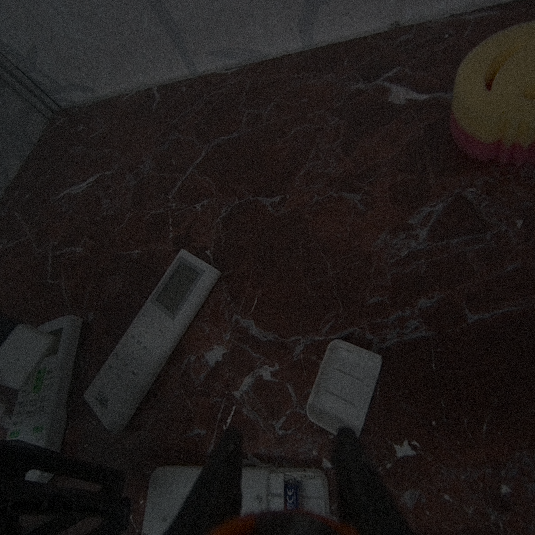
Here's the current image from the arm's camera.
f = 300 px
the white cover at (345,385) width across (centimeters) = 4
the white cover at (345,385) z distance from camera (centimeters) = 21
